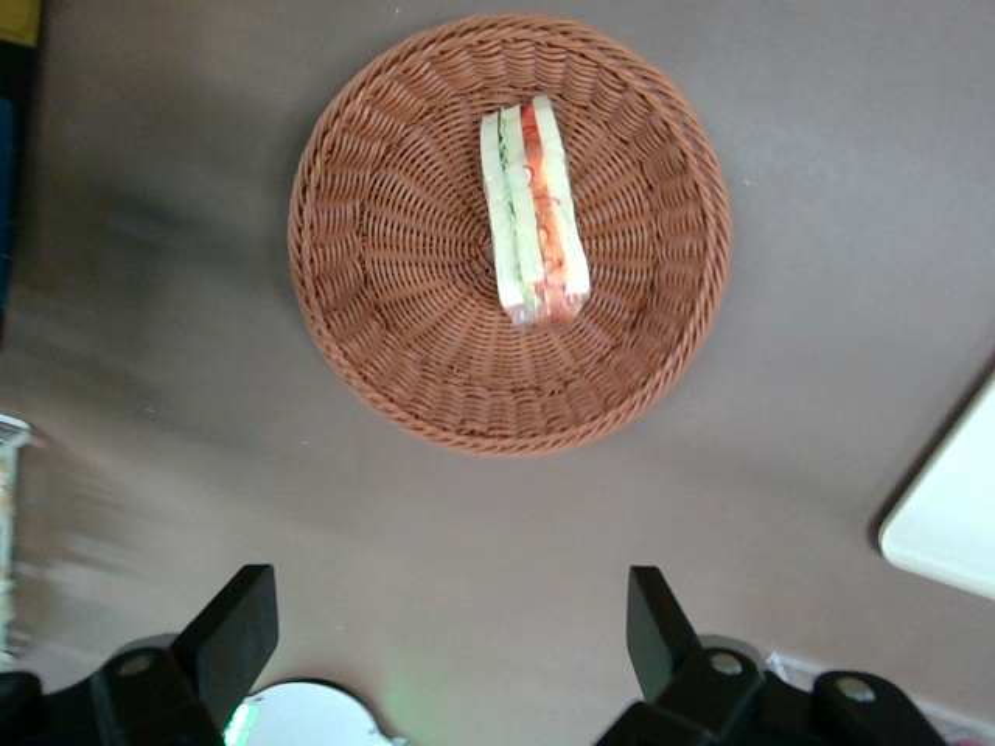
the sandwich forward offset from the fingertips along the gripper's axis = 20.8 cm
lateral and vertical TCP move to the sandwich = right by 3.2 cm, up by 11.8 cm
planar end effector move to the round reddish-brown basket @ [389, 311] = left by 7.2 cm, up by 5.5 cm
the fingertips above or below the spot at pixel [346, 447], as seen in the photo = below
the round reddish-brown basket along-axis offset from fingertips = 31.4 cm
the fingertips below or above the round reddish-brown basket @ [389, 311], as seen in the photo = below
